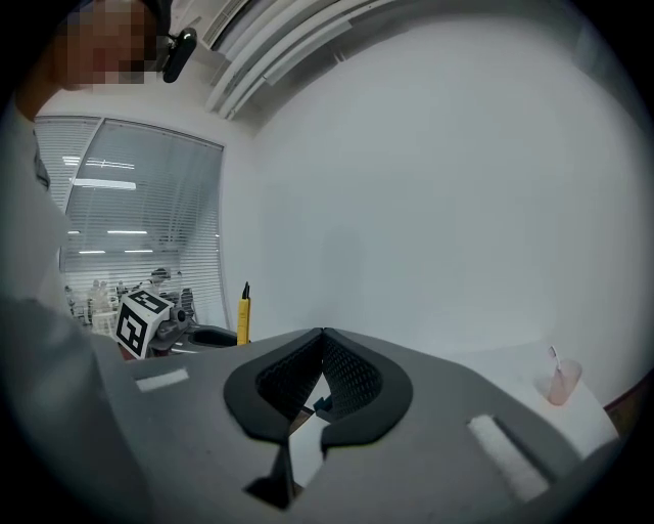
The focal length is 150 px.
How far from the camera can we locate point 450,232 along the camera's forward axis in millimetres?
316

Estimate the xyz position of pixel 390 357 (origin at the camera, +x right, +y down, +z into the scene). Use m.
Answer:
(0.032, 0.049, 0.067)

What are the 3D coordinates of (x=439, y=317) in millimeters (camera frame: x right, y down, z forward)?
(298, 155, 343)

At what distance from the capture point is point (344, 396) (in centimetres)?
7.5

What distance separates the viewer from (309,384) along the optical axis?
89 millimetres

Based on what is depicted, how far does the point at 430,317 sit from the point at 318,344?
15.66 inches

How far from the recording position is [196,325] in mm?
199

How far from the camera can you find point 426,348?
36.3 cm

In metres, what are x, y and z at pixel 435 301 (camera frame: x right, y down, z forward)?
(0.281, 0.109, 0.348)

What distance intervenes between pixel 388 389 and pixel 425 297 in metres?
0.396

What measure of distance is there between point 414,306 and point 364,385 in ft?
1.273

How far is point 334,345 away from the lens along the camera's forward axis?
0.088 meters

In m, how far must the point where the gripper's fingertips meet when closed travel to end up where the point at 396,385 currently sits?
0.068

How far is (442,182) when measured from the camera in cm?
30.6

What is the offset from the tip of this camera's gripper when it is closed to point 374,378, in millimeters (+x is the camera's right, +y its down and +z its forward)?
(28, 0, -49)

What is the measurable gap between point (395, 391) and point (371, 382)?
0.054 feet

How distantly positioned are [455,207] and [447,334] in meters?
0.330

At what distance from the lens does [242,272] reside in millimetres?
688

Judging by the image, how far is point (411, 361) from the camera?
0.204 ft
